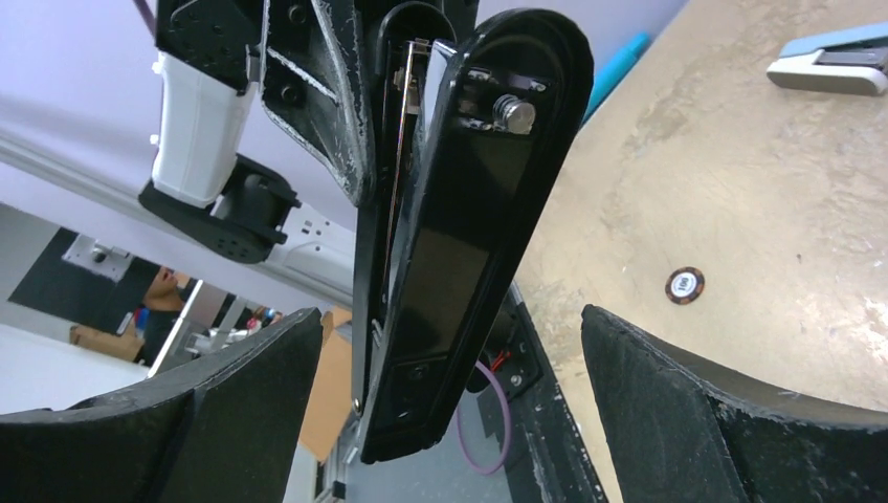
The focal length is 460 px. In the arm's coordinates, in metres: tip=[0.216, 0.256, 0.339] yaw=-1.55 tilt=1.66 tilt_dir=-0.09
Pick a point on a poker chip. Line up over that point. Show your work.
Poker chip: pixel (686, 283)
Where the gripper would land: (446, 338)
Offset right in the picture ~ -0.002 m
Offset up in the picture ~ 0.239 m
Picture right, in the arm's axes = (cos(yaw), sin(yaw)) = (cos(-1.55), sin(-1.55)) = (0.021, -1.000)
Picture up, in the arm's axes = (-sin(yaw), cos(yaw)) = (1.000, 0.021)
Move = offset right * picture right + offset up * picture up = -0.002 * (0.021, -1.000) + 0.239 * (1.000, 0.021) = (0.239, 0.007) m
New position = tip + move = (0.216, 0.256) + (0.239, 0.007) = (0.455, 0.263) m
Length of the move = sqrt(0.239**2 + 0.007**2) = 0.239 m
Already lined up (within 0.02 m)? 0.239 >= 0.02, so no
